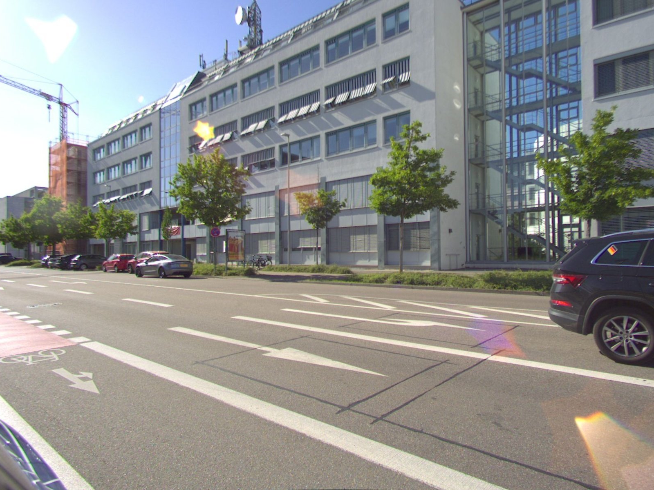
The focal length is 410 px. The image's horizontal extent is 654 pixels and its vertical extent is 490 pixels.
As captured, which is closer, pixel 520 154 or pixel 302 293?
pixel 302 293

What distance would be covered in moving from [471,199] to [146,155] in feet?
135

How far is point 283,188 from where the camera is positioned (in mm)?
34672

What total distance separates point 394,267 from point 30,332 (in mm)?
21734

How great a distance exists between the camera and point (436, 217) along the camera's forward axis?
25.1 metres

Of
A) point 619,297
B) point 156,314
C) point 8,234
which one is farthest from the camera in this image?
point 8,234

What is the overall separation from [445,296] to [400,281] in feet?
13.0

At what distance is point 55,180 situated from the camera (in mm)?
72227

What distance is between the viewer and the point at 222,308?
36.0 ft

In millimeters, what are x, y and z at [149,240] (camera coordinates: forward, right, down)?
(51349, -21916, -573)

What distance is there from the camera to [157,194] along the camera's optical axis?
49.7m

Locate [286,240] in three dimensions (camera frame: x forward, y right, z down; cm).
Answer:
(3479, -344, -37)

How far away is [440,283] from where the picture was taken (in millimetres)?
16513

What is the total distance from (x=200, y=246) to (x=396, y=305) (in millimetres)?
36509

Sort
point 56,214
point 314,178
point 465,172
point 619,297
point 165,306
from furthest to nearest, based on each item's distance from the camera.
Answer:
point 56,214
point 314,178
point 465,172
point 165,306
point 619,297

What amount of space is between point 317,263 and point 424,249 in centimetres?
702

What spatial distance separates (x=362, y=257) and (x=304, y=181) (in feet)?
26.8

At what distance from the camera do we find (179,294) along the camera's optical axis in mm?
14853

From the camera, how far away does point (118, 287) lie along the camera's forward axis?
18.6m

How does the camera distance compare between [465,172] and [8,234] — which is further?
[8,234]

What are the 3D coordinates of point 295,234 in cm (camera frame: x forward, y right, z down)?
(3405, -258, -87)

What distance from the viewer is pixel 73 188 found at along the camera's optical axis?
69.7 metres

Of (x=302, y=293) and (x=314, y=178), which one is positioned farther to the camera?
(x=314, y=178)
